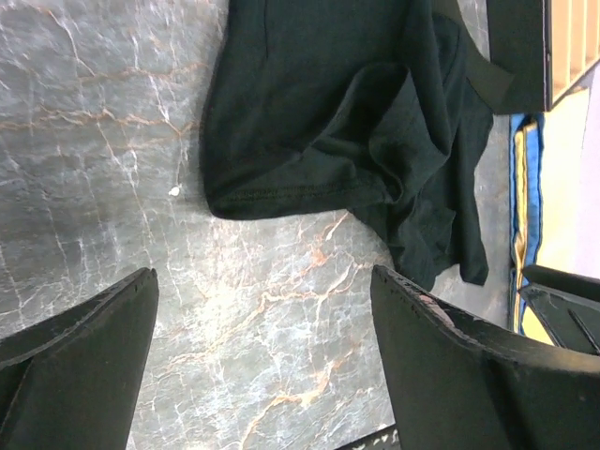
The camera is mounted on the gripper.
Q1. camera to the point at <51, 343> distance pls
Answer in a sentence.
A1. By my estimate, the point at <51, 343> is 7.7 cm from the camera.

Q2. Please report the distance between the lens and the point at <186, 79>. Answer in a sentence.
A2. From where the picture was taken, the point at <186, 79> is about 17.4 cm away.

Q3. Determine whether the point at <202, 23> is positioned farther from the camera than the point at <455, 400>. Reply YES or NO.
A3. YES.

Q4. Say the depth of the point at <443, 202>. Answer in a sentence.
A4. From the viewpoint of this photo, the point at <443, 202> is 34.8 cm away.

Q5. What's the depth to the point at <390, 107>? Answer in a sentence.
A5. From the lens, the point at <390, 107> is about 22.4 cm away.

Q6. Quick one: depth of the point at <452, 201>? Answer in a sentence.
A6. The point at <452, 201> is at a depth of 35.2 cm.

